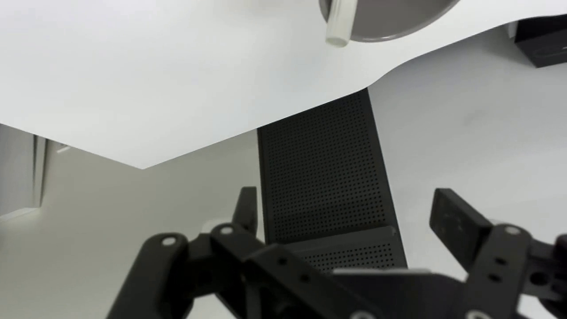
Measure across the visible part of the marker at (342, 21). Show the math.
Physical span ~ 1.4 cm
Edge pixels: (327, 19), (353, 24)
Span in pixels = sqrt((353 - 327)**2 + (24 - 19)**2) = 26 px
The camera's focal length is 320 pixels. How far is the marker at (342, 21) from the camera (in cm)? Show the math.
Distance = focal length * physical span / span in pixels = 320 * 1.4 / 26 = 17.2 cm
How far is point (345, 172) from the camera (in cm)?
76.0
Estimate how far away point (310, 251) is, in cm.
73.8
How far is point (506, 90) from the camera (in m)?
0.705
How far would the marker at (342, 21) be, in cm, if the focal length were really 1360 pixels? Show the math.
Distance = focal length * physical span / span in pixels = 1360 * 1.4 / 26 = 73.2 cm
